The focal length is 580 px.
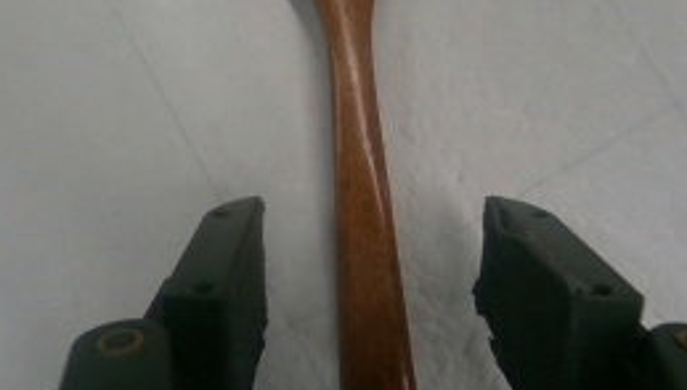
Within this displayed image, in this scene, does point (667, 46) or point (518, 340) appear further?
point (667, 46)

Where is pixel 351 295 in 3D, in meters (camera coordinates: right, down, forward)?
(0.001, 0.017, 0.096)

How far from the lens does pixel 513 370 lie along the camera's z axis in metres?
0.085

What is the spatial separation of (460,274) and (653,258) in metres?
0.040

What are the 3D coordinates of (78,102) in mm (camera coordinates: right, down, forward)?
(-57, -20, 122)

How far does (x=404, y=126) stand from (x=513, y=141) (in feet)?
0.075

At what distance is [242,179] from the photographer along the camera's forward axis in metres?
0.121

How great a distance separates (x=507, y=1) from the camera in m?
0.124

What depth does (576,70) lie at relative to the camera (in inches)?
4.84

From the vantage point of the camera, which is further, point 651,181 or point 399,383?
point 651,181

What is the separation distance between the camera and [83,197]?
0.120m

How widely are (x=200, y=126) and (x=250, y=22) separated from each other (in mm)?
25

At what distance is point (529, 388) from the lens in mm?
80

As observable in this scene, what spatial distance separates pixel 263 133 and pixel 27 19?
2.28 inches

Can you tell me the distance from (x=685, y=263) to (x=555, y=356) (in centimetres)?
6.4

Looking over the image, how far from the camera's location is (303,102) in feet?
0.401

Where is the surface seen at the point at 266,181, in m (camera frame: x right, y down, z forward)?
(-0.016, -0.003, 0.121)

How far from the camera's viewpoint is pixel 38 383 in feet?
0.383

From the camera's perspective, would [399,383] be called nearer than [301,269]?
Yes

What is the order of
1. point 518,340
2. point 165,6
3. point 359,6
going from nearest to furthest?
1. point 518,340
2. point 359,6
3. point 165,6

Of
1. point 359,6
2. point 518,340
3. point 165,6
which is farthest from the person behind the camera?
point 165,6

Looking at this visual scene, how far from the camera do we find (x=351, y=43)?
106mm
